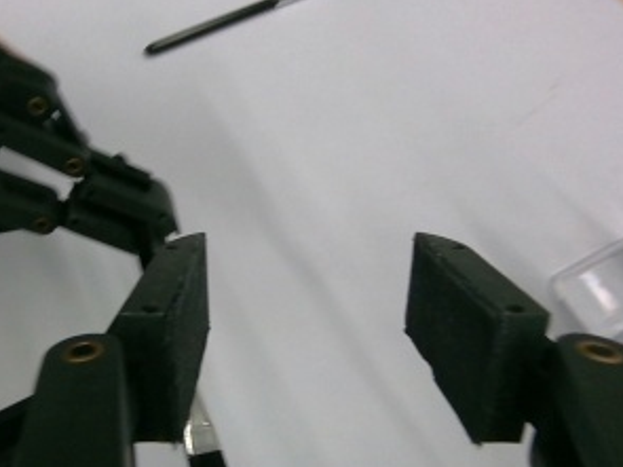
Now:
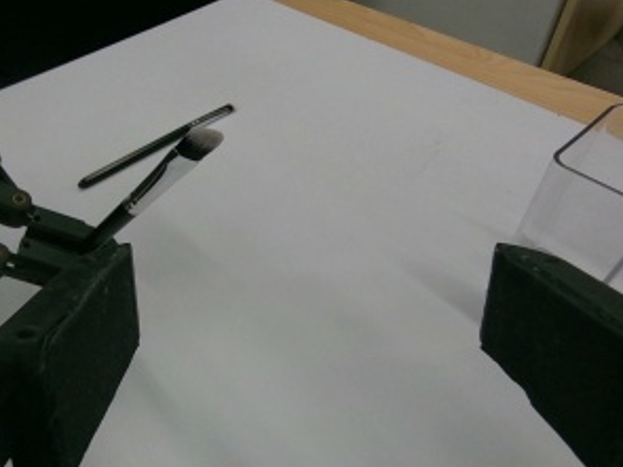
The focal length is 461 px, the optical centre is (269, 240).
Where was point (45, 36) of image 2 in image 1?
out of view
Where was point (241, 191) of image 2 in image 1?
[321, 99]
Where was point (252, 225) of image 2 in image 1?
[325, 144]
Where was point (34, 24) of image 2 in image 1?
out of view
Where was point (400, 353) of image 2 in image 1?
hidden
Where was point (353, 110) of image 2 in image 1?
[469, 20]
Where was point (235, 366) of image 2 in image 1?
[281, 298]
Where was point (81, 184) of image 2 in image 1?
[147, 51]
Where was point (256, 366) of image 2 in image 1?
[302, 302]
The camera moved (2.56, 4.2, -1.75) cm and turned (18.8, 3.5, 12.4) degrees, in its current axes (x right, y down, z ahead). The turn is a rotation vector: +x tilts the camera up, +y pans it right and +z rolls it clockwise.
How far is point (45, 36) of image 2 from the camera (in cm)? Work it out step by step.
Same point in image 1: out of view, so can't triangulate
Estimated depth ≈ 108.8 cm
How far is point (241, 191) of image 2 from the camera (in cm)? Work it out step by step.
Same point in image 1: (321, 99)
Lens distortion: small
Corrected for the turn = (321, 99) rotated by (-18.8, -3.5, -12.4) degrees = (277, 249)
Shift in y = 249 − 191 = 58 px
Pixels from centre = 249 − 240 = 9 px
Depth = (focal length × move down − pixels from centre × move ahead) ÷ shift = (461 × 4.2 − 9 × (-1.75)) ÷ 58 = (1936.2 − (-15.75)) ÷ 58 = 1951.95 ÷ 58 = 33.7 cm
